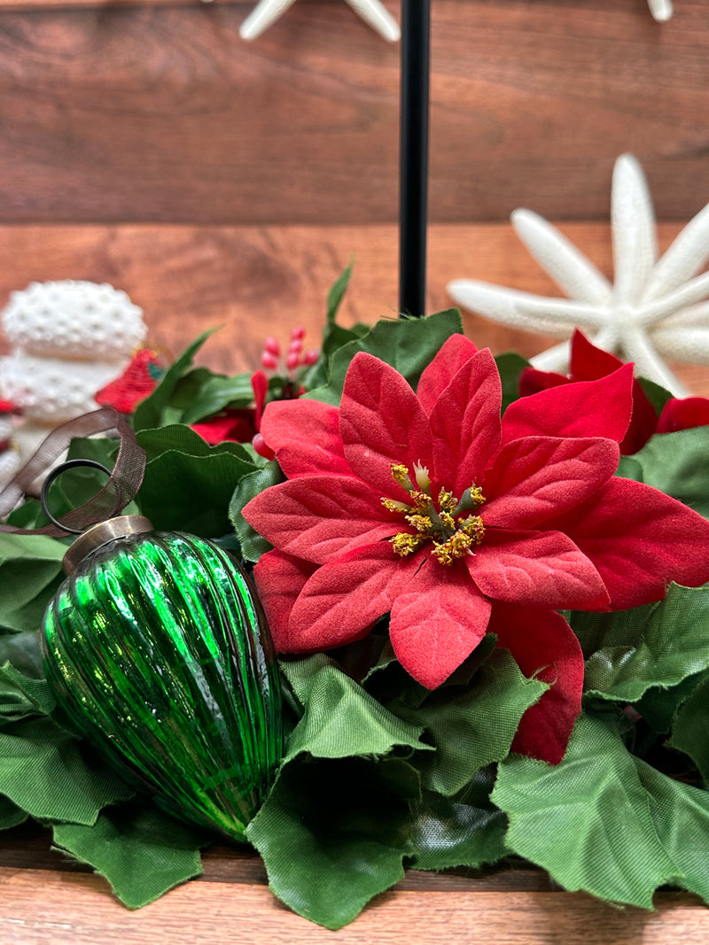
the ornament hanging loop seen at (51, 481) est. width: 17mm
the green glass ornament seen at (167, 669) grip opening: 51mm
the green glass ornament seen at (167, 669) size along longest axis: 80mm
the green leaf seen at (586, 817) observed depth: 278mm
